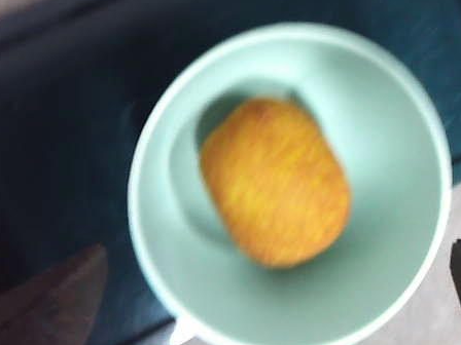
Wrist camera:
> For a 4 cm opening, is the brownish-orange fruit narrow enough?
no
